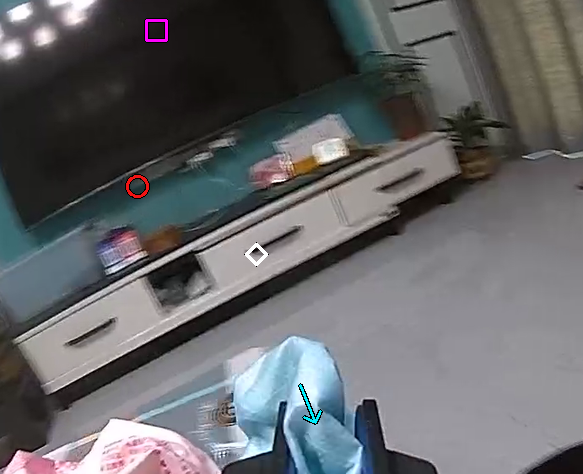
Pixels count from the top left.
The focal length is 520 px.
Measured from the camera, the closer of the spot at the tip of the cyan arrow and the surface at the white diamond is the spot at the tip of the cyan arrow.
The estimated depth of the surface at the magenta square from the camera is 211 centimeters.
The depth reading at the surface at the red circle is 221 centimeters.
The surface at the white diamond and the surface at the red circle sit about 62 centimeters from each other.
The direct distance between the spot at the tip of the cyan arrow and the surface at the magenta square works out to 230 centimeters.
